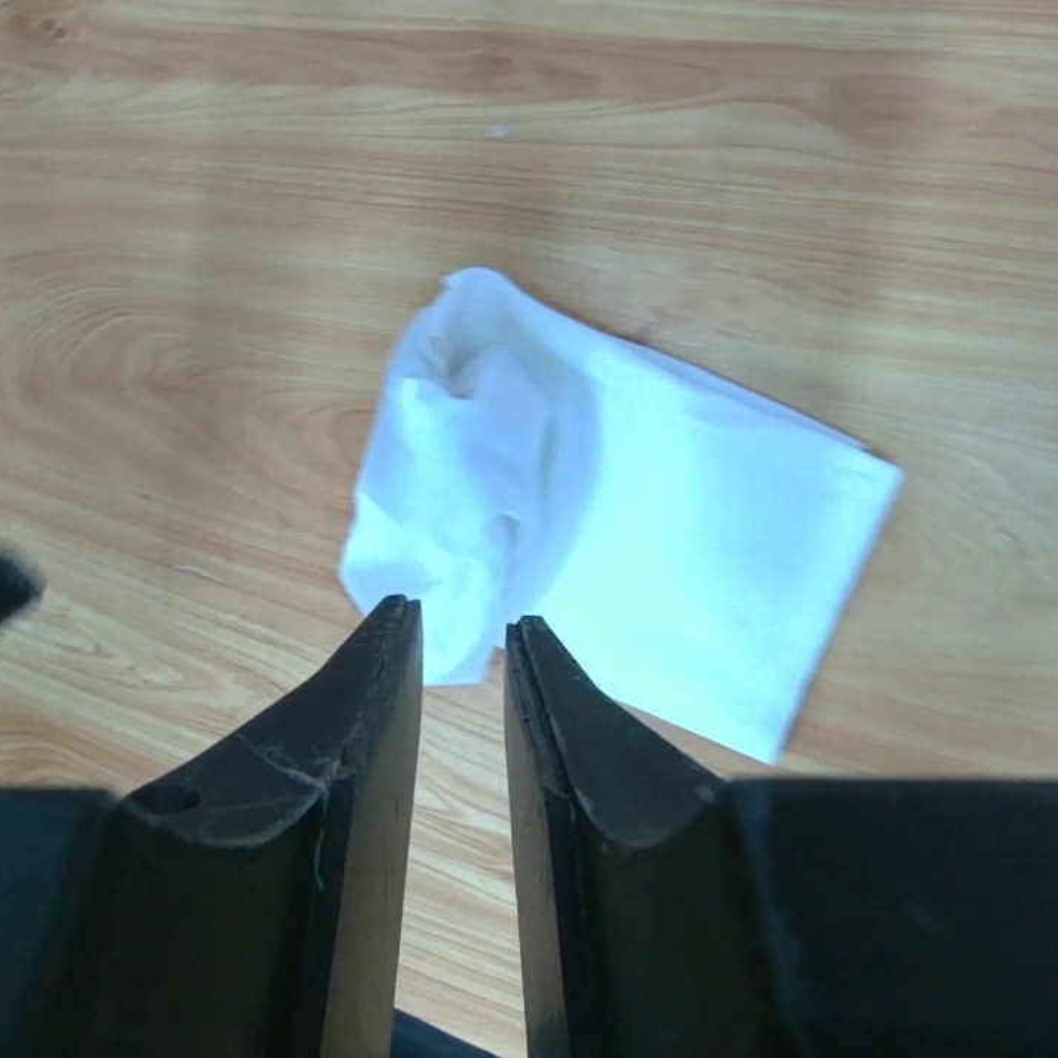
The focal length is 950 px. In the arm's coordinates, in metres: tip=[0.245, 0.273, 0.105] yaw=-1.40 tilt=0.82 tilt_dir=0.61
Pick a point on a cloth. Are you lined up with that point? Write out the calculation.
Cloth: pixel (600, 494)
Where the gripper would land if lowered vertically: (617, 542)
Gap right in the image ~ -0.004 m
Gap up in the image ~ 0.012 m
Image right, in the arm's axes = (cos(yaw), sin(yaw)) = (cos(-1.40), sin(-1.40)) = (0.170, -0.985)
Image up, in the arm's axes = (-sin(yaw), cos(yaw)) = (0.985, 0.170)
Move = gap right * image right + gap up * image up = -0.004 * (0.170, -0.985) + 0.012 * (0.985, 0.170) = (0.011, 0.006) m
New position = tip + move = (0.245, 0.273) + (0.011, 0.006) = (0.256, 0.279) m
Distance to move = sqrt(0.011**2 + 0.006**2) = 0.013 m
Lined up (within 0.02 m)? 0.013 < 0.02, so yes
